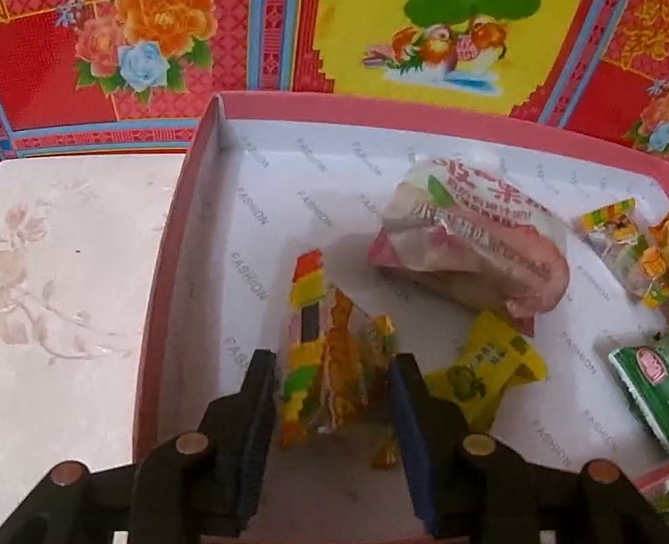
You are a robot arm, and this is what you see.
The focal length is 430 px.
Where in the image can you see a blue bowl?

I can't see the blue bowl here.

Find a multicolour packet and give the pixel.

(x=326, y=364)

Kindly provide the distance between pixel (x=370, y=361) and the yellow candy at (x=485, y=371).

That's roughly 4 centimetres.

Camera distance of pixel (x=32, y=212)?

Pixel (x=32, y=212) sits about 16 centimetres away.

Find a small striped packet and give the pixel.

(x=623, y=247)

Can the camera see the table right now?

yep

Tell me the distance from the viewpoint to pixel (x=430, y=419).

Roughly 9 centimetres.

